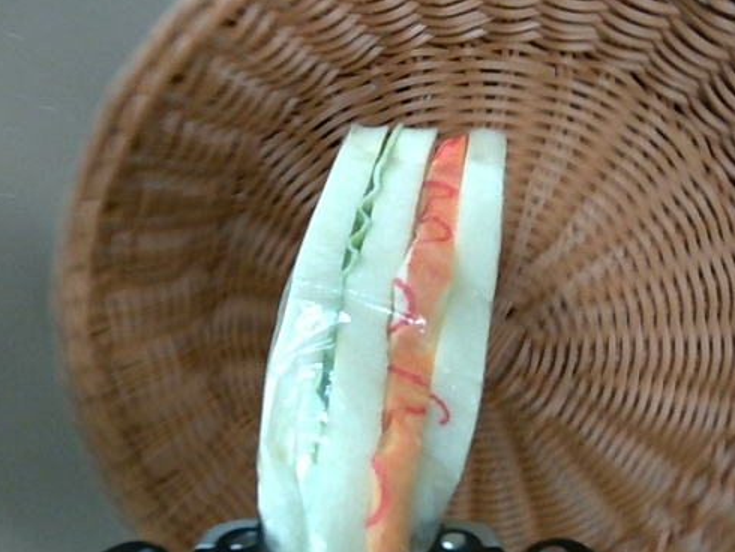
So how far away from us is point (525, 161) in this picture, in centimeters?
21.1

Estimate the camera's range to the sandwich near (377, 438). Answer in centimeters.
12.0

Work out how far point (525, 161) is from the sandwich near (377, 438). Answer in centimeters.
13.1

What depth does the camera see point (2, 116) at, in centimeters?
25.8

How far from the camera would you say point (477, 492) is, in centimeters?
24.0

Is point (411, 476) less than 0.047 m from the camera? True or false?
False.

